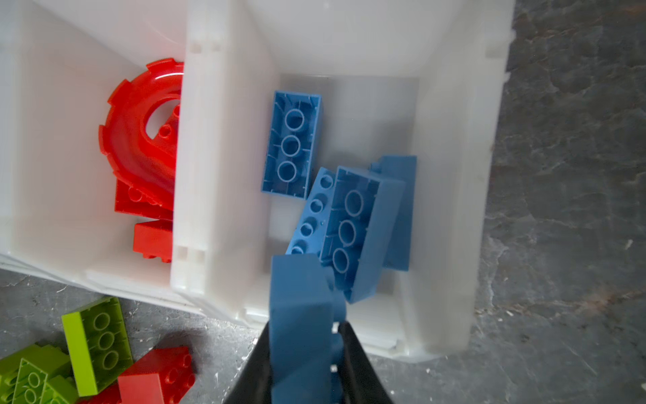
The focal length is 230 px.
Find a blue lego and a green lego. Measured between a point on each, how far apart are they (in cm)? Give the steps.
Blue lego: at (292, 145), depth ≈ 14.6 cm
Green lego: at (95, 329), depth ≈ 18.9 cm
Difference in the image plane ≈ 21.5 cm
Depth difference = 18.9 - 14.6 = 4.3 cm
Distance = sqrt(difference in the image plane^2 + depth difference^2) = sqrt(21.5^2 + 4.3^2) = 21.9 cm
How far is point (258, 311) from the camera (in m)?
0.135
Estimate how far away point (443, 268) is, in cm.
9.1
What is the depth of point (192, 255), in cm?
10.4
